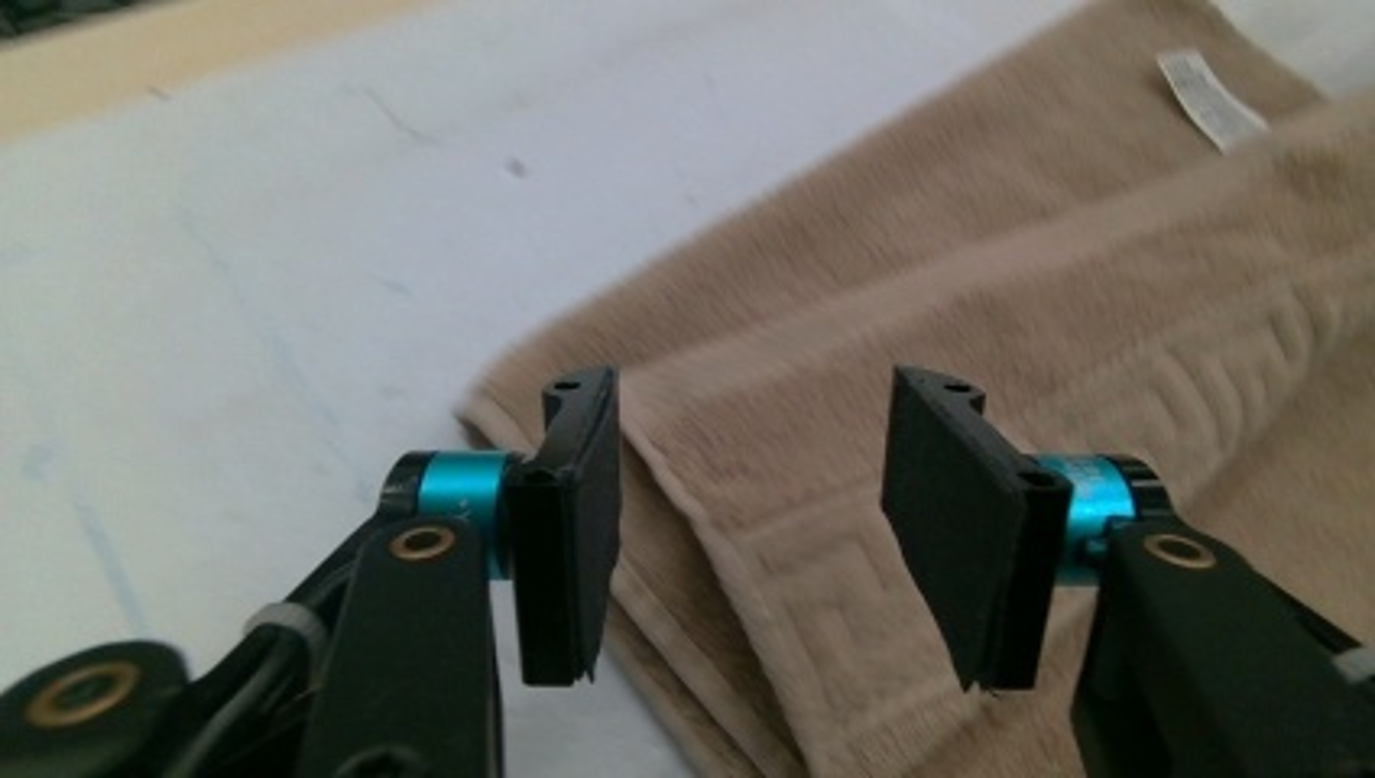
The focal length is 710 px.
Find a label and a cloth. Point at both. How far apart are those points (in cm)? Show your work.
Label: pixel (1224, 118), depth ≈ 26.8 cm
Cloth: pixel (1071, 183), depth ≈ 24.6 cm
Offset in the image plane ≈ 7.8 cm
Depth offset = 26.8 − 24.6 = 2.2 cm
Distance = √(offset in the image plane² + depth offset²) = √(7.8² + 2.2²) = 8.1 cm
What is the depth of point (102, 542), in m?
0.16
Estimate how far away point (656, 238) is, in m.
0.22
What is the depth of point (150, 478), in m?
0.17
